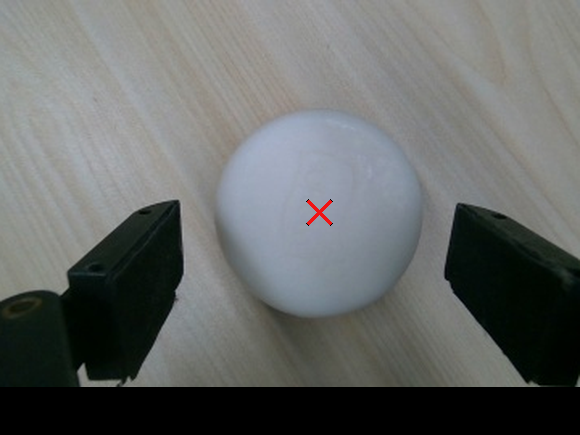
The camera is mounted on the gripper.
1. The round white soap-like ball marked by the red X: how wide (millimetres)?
Approximately 62 mm.
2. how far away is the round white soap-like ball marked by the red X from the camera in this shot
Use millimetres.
Around 104 mm.
